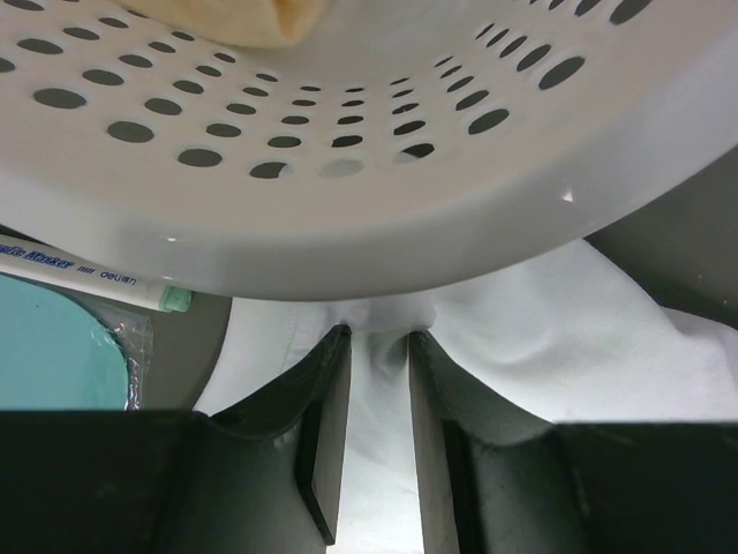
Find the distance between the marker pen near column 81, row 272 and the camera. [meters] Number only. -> 0.155
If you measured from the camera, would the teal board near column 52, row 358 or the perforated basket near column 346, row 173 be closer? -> perforated basket
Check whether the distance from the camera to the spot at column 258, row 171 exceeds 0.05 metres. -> Yes.
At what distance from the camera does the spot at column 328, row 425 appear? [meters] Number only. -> 0.094
